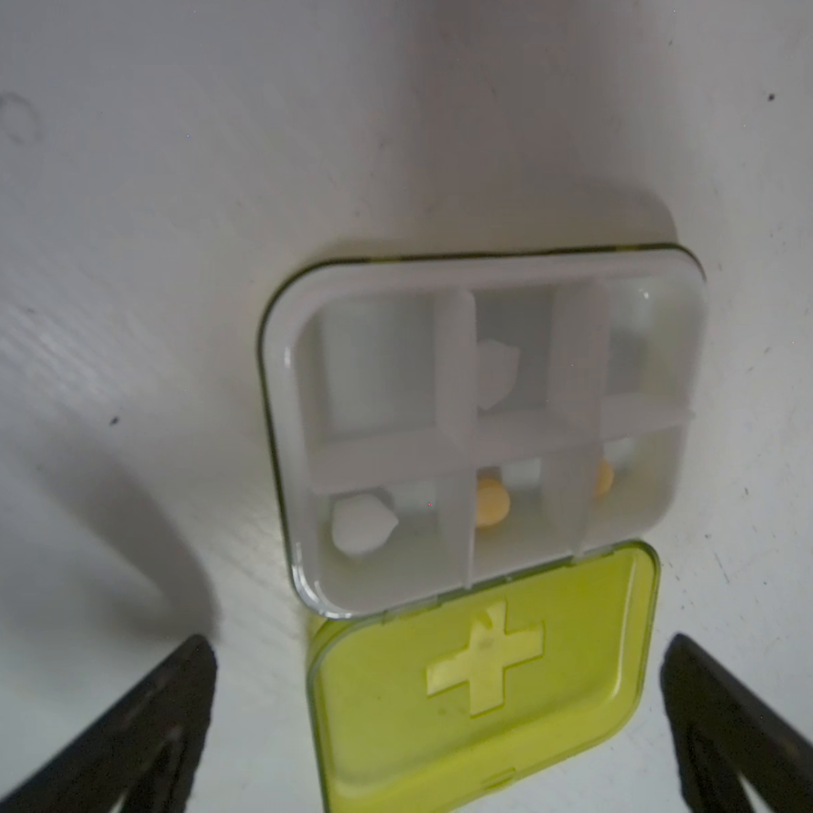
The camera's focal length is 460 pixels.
From where the fingers are now, what move reaches the tan pill @ x=493, y=495? Give all three directions. Tell me briefly.
0.5 inches to the right, 0.8 inches up and 0.9 inches forward, gripper frame.
From the tips of the fingers, how far is it to the lime-lidded pillbox @ x=480, y=650? Tell me briefly.
I estimate 1.5 inches.
